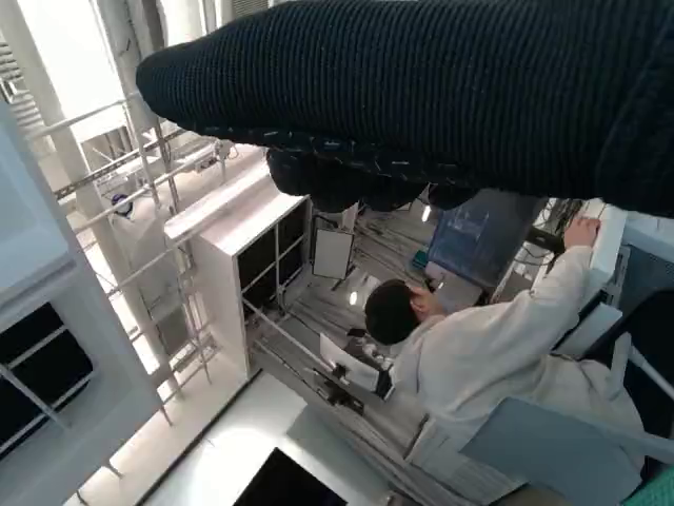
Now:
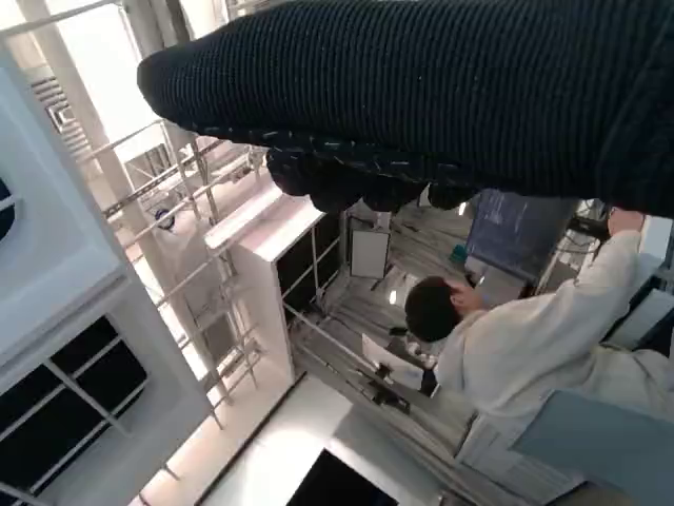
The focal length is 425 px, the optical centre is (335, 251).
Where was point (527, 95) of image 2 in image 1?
on the gripper
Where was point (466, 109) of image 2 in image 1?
on the gripper
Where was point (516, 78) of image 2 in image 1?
on the gripper
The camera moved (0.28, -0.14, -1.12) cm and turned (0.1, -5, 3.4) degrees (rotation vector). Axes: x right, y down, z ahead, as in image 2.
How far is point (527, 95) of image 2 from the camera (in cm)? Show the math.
In image 1: it moves with the camera, so can't triangulate
Depth by eye ≈ 5.9 cm
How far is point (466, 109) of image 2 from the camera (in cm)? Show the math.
In image 1: it moves with the camera, so can't triangulate
Depth by eye ≈ 6.2 cm
